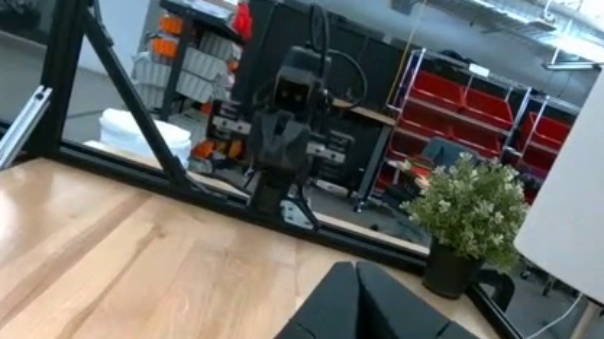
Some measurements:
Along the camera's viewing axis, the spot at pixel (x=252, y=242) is 685 millimeters out.
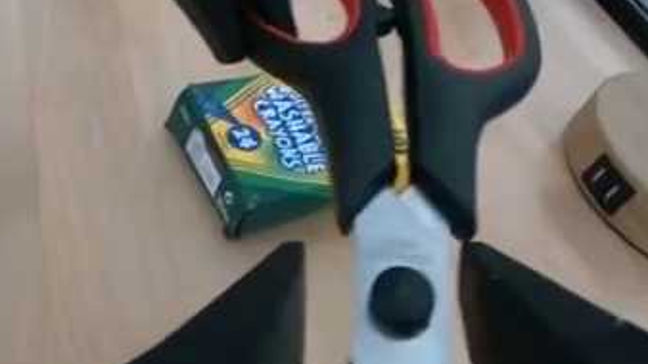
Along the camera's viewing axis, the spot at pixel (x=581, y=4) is 508 millimeters out.
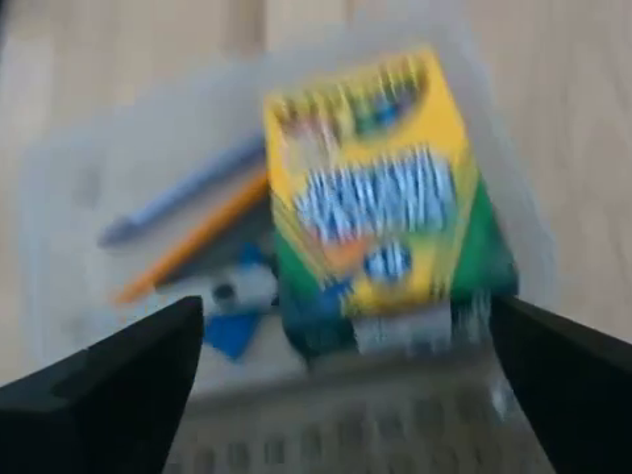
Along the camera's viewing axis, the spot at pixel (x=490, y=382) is 160 millimeters out.
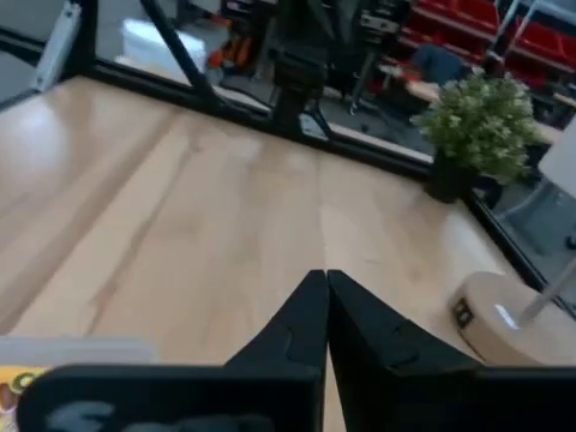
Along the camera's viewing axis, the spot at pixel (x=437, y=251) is 534 millimeters out.
